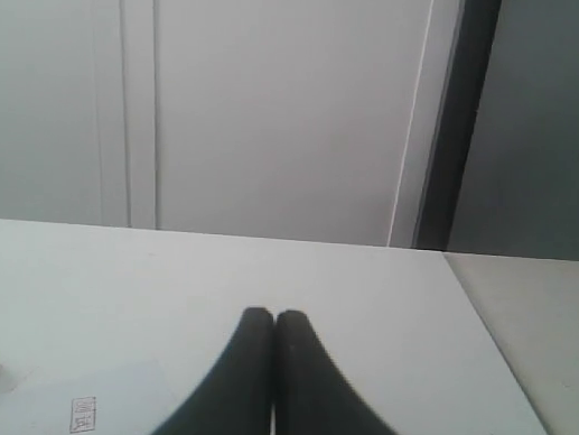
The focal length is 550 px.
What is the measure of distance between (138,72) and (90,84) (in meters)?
0.100

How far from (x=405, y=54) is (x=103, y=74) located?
0.586 m

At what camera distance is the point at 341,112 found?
3.594 ft

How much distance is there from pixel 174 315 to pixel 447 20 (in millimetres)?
753

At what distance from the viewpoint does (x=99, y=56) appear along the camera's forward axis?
105.5 centimetres

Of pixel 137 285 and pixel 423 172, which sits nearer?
pixel 137 285

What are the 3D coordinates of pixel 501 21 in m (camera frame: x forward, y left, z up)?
(0.998, -0.379, 0.351)

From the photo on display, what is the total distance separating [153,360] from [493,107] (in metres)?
0.792

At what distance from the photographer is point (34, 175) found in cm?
115.6

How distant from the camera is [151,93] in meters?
1.082

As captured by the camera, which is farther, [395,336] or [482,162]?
[482,162]

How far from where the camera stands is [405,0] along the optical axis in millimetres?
1015

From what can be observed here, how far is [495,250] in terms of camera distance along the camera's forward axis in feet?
3.662

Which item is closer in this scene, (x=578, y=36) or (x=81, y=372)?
(x=81, y=372)

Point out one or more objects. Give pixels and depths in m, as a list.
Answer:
- white paper [74, 415]: 0.481 m

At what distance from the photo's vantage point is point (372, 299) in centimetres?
67.8

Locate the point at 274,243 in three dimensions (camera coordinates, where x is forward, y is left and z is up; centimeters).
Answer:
(79.1, 2.1, -3.8)

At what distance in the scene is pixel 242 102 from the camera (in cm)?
108.8
